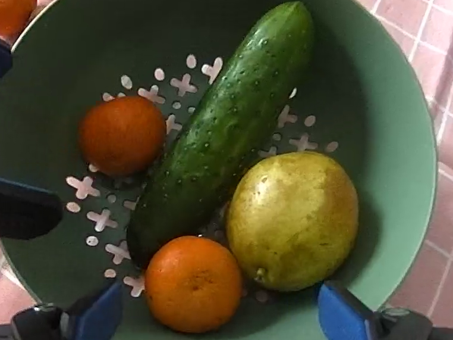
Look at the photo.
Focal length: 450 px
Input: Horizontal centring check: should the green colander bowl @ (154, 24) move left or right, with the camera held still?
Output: right
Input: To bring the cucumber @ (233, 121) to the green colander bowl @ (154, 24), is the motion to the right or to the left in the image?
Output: left
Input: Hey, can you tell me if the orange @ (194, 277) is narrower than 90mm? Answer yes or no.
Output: yes
